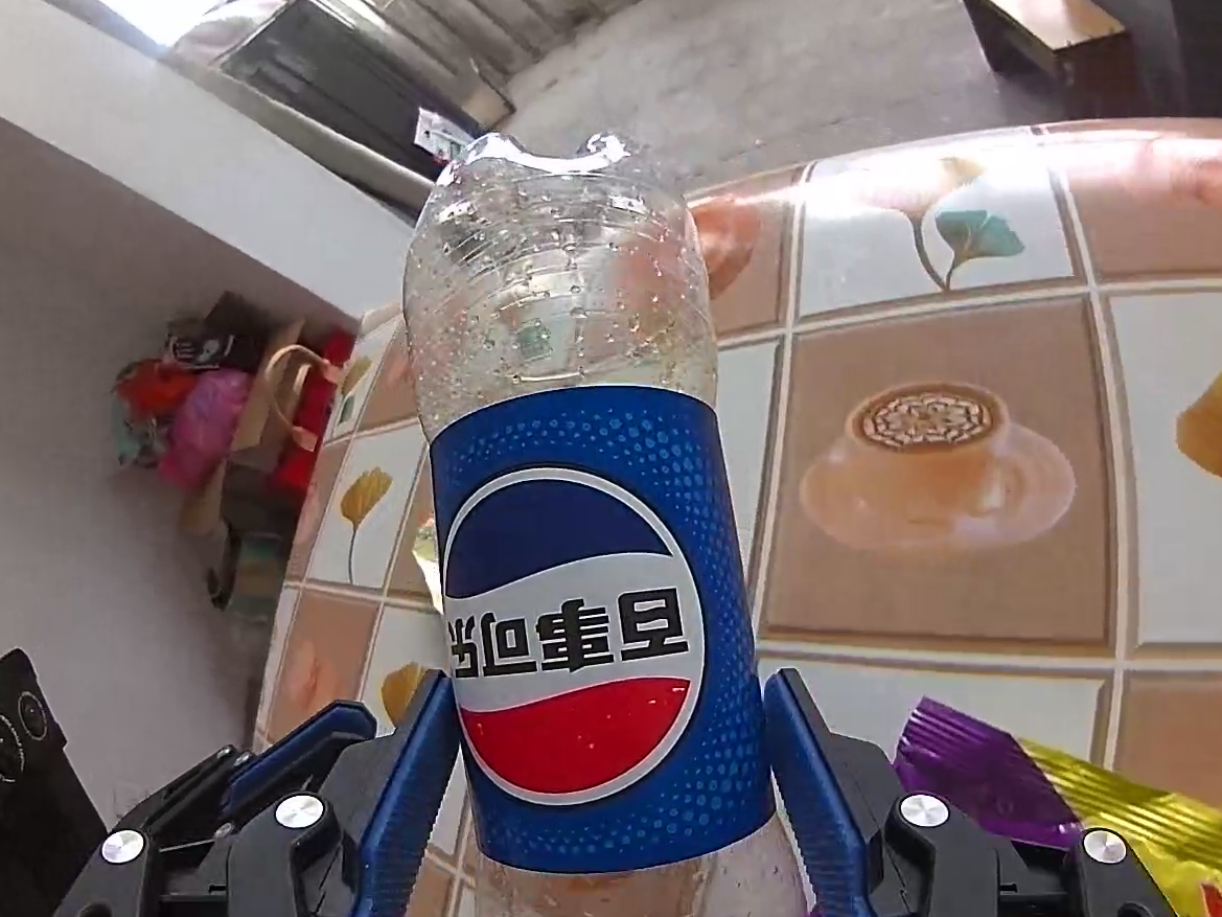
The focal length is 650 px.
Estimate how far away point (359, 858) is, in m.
0.07
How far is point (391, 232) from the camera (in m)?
1.17
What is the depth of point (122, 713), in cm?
110.3
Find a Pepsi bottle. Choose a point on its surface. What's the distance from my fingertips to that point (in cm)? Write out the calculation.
Where the fingertips would meet: pixel (625, 705), depth ≈ 12.9 cm
Pepsi bottle: pixel (639, 904), depth ≈ 9.7 cm
Forward = object depth - fingertip depth = 9.7 - 12.9 = -3.2 cm
Right of the fingertips ≈ 0.2 cm
Down from the fingertips ≈ 2.9 cm
Straight-line distance = √(forward² + right² + down²) = √((-3.2)² + 0.2² + 2.9²) = 4.3 cm
